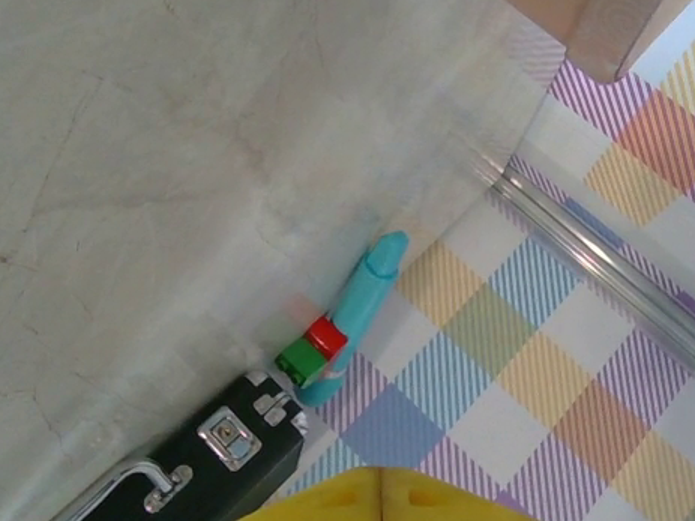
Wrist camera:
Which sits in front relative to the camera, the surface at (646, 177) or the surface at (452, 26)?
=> Looks like the surface at (452, 26).
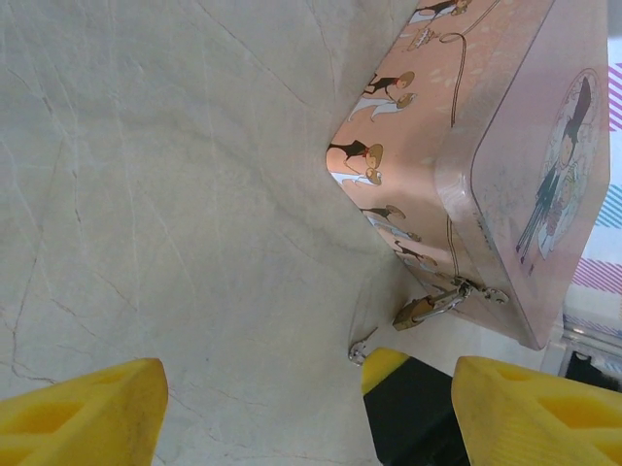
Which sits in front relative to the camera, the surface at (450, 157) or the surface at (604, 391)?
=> Looks like the surface at (604, 391).
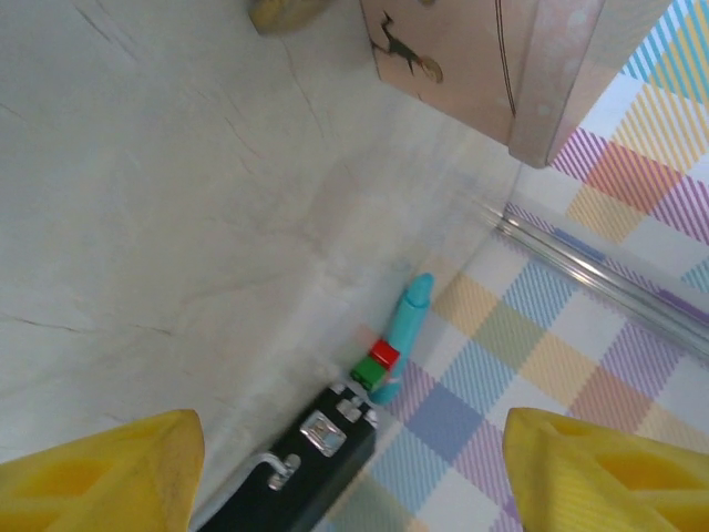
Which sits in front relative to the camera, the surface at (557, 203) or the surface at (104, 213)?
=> Looks like the surface at (104, 213).
